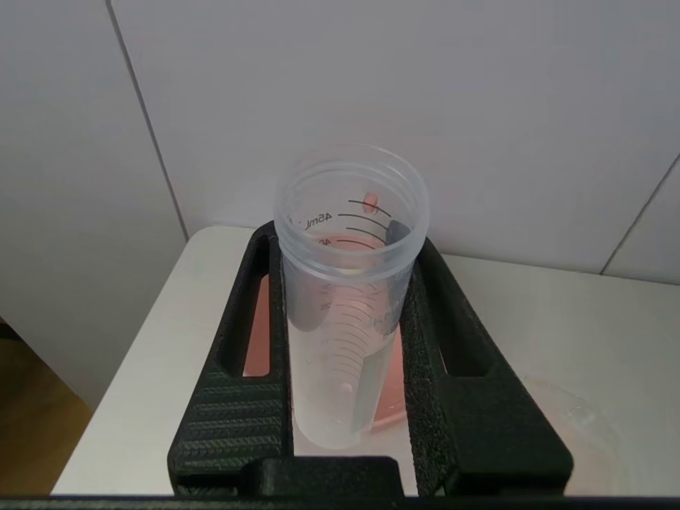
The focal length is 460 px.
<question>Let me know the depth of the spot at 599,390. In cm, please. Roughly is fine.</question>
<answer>35 cm</answer>
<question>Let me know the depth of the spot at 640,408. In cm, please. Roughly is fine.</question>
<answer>35 cm</answer>
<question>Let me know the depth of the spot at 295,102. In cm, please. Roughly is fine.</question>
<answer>34 cm</answer>
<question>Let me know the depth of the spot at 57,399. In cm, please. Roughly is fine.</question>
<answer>114 cm</answer>
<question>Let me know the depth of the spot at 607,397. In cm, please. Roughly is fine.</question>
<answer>35 cm</answer>
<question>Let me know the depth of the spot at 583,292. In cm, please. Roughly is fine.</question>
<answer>41 cm</answer>
